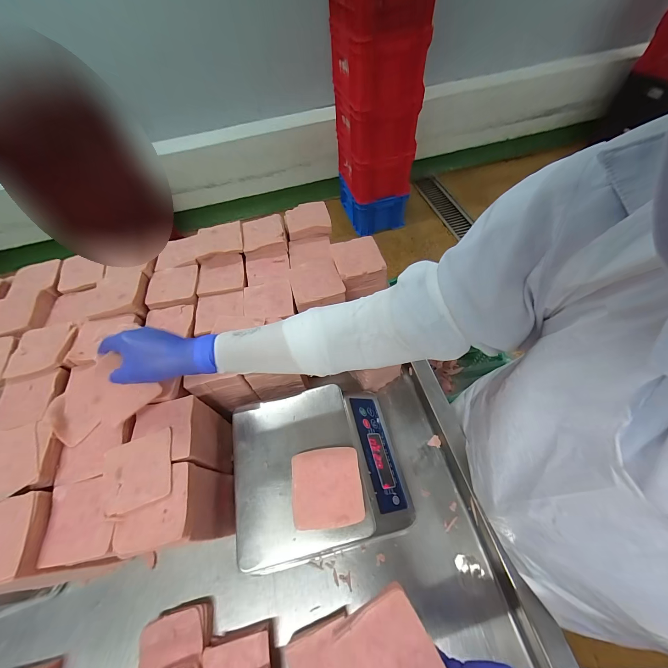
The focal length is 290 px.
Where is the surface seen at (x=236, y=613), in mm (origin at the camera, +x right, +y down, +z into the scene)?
(-149, 425, 442)

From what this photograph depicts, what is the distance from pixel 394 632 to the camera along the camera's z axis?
28.5 cm

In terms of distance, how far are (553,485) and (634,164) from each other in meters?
0.229

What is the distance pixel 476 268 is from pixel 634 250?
0.093 meters

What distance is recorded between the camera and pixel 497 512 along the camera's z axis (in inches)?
13.35

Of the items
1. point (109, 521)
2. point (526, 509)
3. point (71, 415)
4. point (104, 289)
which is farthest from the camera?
point (104, 289)

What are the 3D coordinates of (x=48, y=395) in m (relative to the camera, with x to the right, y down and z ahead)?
(-0.433, 0.094, 0.440)

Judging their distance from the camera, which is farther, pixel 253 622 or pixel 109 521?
pixel 253 622

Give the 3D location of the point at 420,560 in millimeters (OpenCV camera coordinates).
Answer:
(135, 356, 455)

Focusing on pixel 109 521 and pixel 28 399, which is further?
pixel 28 399

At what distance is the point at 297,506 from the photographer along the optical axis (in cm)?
37.9

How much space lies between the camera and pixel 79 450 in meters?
0.403

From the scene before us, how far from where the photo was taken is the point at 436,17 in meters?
1.231

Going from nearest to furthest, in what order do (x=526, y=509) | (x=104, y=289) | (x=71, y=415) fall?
(x=526, y=509) < (x=71, y=415) < (x=104, y=289)

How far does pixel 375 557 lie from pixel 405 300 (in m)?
0.427

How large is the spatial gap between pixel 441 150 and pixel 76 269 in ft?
7.948

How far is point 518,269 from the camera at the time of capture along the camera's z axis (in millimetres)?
222

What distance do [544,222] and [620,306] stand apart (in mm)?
70

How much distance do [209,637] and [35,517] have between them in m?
0.294

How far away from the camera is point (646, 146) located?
0.529 feet

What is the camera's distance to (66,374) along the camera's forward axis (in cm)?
47.1

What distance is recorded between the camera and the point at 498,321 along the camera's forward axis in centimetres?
25.7
